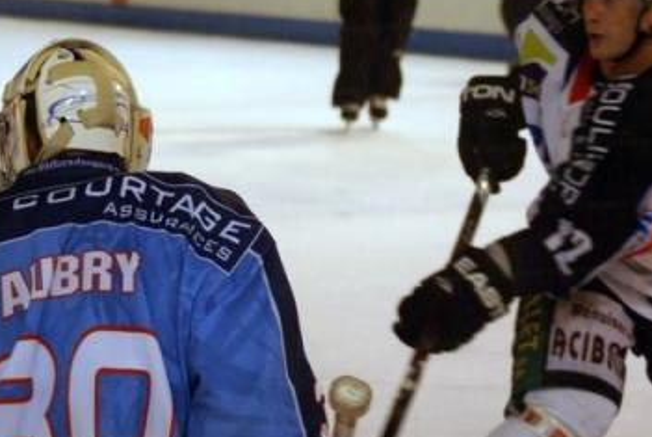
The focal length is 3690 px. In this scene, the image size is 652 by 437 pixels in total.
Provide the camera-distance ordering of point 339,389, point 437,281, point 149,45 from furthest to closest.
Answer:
point 149,45 → point 437,281 → point 339,389

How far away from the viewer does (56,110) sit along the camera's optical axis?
3.94 m

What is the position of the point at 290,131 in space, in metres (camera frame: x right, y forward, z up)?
(-0.15, 15.80, 0.37)

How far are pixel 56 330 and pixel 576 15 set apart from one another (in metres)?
2.30

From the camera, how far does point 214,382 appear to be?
3499 mm

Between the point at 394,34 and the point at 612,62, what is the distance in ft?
36.3

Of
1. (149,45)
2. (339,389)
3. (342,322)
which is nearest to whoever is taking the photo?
(339,389)

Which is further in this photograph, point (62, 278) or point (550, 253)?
point (550, 253)

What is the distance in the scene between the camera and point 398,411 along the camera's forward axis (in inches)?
231

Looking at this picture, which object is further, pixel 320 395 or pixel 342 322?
pixel 342 322

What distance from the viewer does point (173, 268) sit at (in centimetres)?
355

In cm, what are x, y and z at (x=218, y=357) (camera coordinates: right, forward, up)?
(-10, 350, -13)

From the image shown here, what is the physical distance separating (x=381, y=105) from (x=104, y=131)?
12.1 m

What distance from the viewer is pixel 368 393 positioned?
327 cm

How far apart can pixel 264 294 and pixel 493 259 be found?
1.78 metres

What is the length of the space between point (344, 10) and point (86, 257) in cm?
1312

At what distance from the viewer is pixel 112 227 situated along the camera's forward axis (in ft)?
11.7

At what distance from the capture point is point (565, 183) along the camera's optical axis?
5405 mm

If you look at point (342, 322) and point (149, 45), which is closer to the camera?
point (342, 322)

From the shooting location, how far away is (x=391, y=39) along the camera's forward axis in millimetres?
16586

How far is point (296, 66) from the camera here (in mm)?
20658

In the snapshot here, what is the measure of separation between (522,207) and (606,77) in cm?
700

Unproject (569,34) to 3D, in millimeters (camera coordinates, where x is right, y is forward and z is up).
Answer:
(376, 5713, 284)
